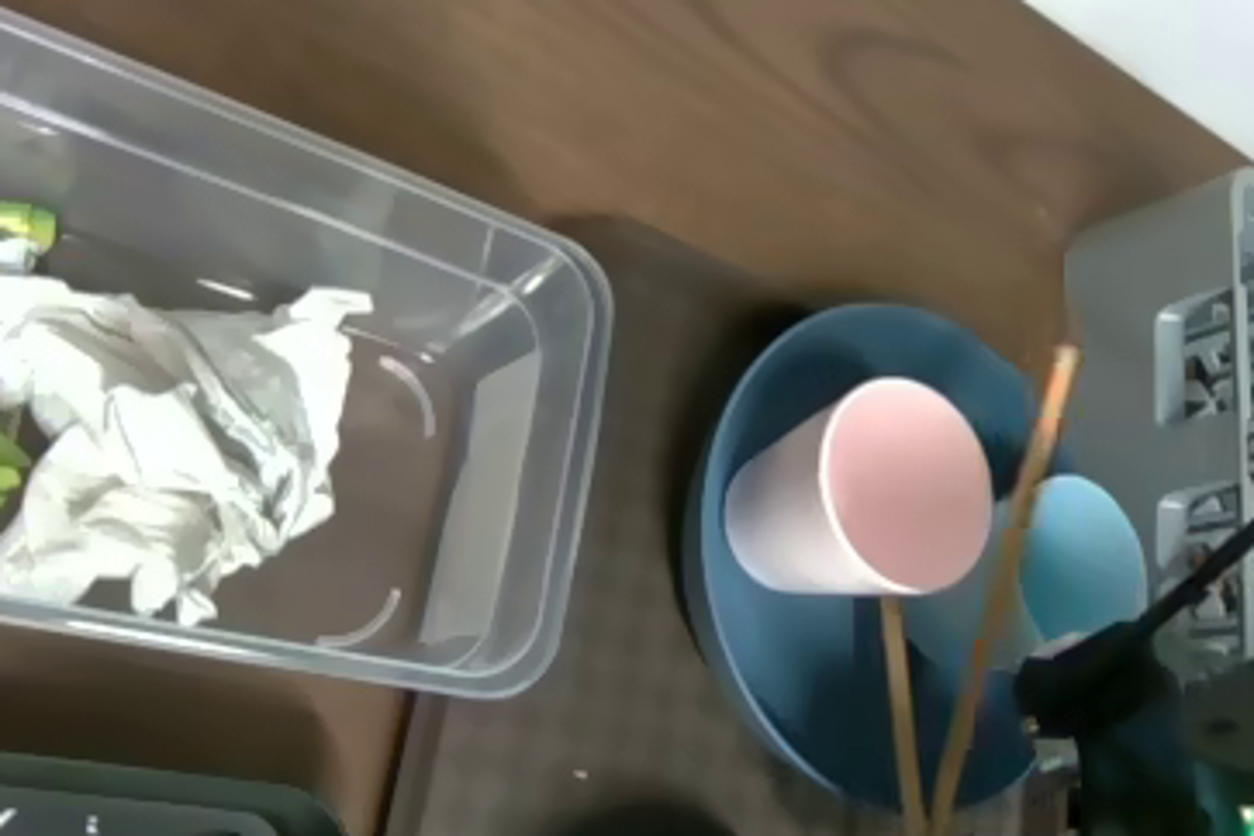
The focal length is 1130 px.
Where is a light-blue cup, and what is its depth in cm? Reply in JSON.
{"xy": [1079, 578], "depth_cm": 45.2}
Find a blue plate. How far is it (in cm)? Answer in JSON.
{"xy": [789, 644], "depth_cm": 45.3}
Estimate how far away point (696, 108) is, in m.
0.48
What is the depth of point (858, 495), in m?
0.38
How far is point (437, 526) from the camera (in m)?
0.38
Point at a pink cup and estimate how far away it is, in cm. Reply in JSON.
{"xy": [858, 506], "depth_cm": 37.7}
